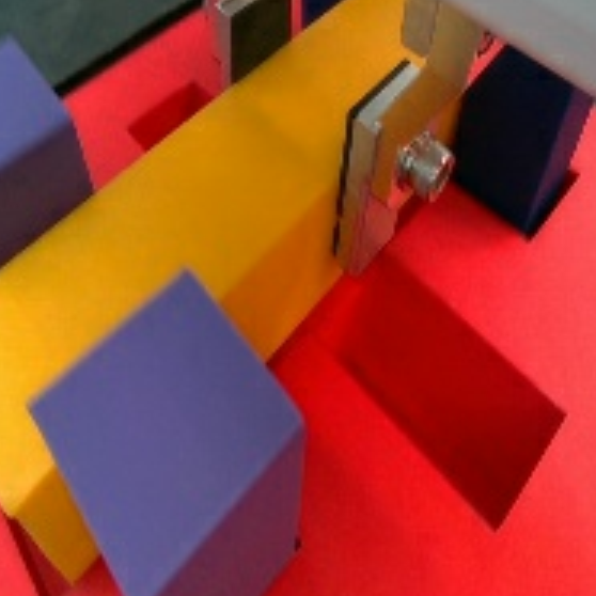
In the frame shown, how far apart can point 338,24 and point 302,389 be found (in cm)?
8.2

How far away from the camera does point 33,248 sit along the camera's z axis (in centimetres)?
10.8

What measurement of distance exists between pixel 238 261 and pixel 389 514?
59 millimetres

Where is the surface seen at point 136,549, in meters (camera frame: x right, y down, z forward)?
(-0.021, 0.024, 0.063)

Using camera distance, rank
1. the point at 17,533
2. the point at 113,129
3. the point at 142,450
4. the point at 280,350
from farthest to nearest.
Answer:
the point at 113,129 > the point at 280,350 > the point at 17,533 > the point at 142,450

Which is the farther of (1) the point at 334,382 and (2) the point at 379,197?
(1) the point at 334,382

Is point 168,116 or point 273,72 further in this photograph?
point 168,116

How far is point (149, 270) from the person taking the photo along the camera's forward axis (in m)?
0.103

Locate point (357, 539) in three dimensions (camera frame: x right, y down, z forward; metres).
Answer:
(0.014, 0.043, 0.120)

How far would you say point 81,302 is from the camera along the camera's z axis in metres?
0.100

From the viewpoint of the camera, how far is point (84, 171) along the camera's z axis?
0.116 m

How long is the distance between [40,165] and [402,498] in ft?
0.336

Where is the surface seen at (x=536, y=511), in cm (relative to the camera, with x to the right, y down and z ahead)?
(5.7, 3.8, 12.3)

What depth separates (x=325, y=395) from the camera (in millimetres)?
138

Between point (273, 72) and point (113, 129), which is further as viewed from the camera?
point (113, 129)

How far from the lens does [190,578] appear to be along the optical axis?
0.223ft

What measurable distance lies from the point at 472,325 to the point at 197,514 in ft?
0.347

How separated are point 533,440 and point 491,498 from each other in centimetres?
3.2

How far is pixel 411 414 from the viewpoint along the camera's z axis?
185 millimetres

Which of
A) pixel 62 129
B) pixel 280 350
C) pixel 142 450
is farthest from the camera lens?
pixel 280 350

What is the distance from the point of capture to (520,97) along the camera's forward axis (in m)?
0.143

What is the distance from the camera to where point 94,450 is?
0.069 m

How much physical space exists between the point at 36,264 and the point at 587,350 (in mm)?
144
